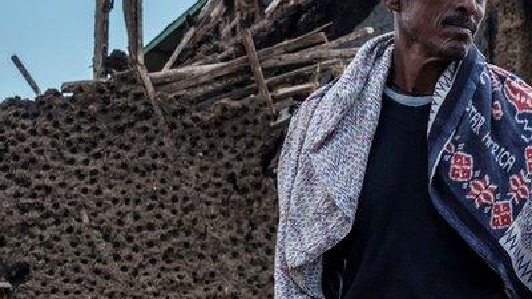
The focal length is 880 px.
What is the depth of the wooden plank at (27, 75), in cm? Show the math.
Edge pixels: (11, 54), (39, 95)
Actual size ≈ 41.6 cm
Size in the image = √((39 - 11)² + (95 - 54)²) = 50 px
Depth = focal length · actual size / size in the image = 880 · 41.6 / 50 = 732.2 cm
